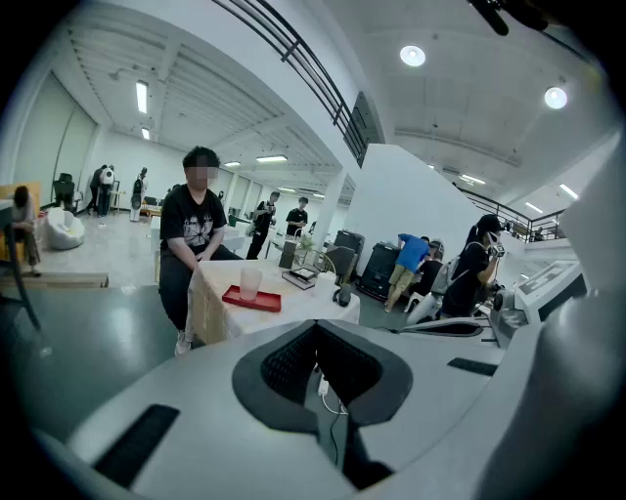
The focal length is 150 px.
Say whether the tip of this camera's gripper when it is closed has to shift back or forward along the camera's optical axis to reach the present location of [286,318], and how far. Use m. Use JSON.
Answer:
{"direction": "forward", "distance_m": 0.329}

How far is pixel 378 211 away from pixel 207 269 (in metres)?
3.37

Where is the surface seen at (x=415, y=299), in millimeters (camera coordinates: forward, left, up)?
(2323, -1856, -923)

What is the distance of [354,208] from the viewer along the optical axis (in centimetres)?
345.1

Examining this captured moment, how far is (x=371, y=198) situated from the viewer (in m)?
3.27

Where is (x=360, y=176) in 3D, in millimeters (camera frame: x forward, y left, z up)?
(3463, -1188, 1879)

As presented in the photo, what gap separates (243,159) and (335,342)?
5550mm

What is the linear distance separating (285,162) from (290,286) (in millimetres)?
4350

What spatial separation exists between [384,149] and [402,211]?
1.76 metres

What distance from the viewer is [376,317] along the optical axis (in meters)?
1.92

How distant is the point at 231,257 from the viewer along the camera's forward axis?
1.02 meters

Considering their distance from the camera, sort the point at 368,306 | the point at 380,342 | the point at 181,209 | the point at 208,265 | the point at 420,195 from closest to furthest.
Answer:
the point at 380,342, the point at 208,265, the point at 181,209, the point at 368,306, the point at 420,195

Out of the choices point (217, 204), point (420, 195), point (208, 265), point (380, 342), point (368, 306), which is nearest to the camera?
point (380, 342)

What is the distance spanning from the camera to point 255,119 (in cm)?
203.0

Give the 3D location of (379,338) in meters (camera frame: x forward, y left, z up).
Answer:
(0.073, -0.037, -0.051)

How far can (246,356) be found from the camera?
58 millimetres

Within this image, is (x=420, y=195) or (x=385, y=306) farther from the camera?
(x=420, y=195)

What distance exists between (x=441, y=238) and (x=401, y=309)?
1740mm

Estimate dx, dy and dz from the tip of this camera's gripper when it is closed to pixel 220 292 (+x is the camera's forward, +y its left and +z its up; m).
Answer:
(0.338, 0.330, -0.096)

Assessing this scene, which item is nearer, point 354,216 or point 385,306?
point 385,306

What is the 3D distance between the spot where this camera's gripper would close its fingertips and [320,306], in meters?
0.51

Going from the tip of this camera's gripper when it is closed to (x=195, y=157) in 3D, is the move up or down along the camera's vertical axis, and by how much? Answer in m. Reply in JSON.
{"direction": "up", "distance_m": 0.624}

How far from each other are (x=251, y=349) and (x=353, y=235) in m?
2.89

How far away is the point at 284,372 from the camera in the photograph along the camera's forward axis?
2.65 inches

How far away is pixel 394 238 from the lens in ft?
9.64

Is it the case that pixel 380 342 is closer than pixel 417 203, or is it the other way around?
pixel 380 342

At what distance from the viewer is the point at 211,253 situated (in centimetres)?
91.4
